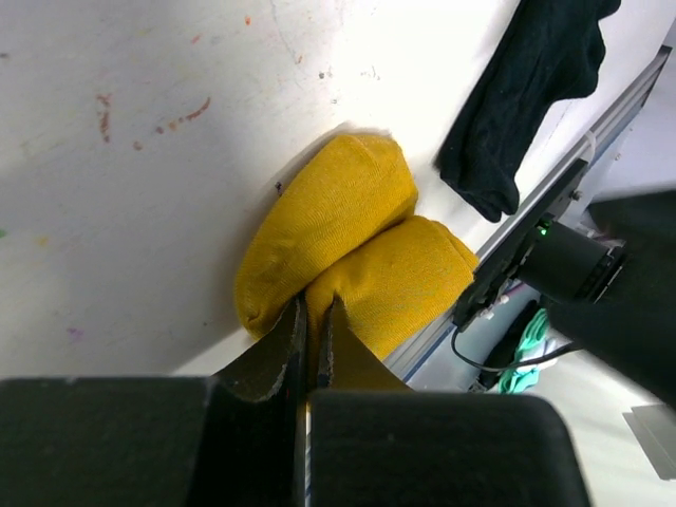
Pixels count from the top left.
Which is the far one, the partly mustard-yellow sock @ x=355, y=190 or the black sock @ x=545, y=62? Reply in plain English.
=> Of the partly mustard-yellow sock @ x=355, y=190 and the black sock @ x=545, y=62, the one with the larger depth is the black sock.
Find the distance between the partly mustard-yellow sock @ x=355, y=190 and the black sock @ x=545, y=62. Reply in plain English.
=> Taking depth into account, the partly mustard-yellow sock @ x=355, y=190 and the black sock @ x=545, y=62 are 128 mm apart.
Can you estimate how long the partly mustard-yellow sock @ x=355, y=190 is? Reply in plain English.
=> The overall length of the partly mustard-yellow sock @ x=355, y=190 works out to 71 mm.
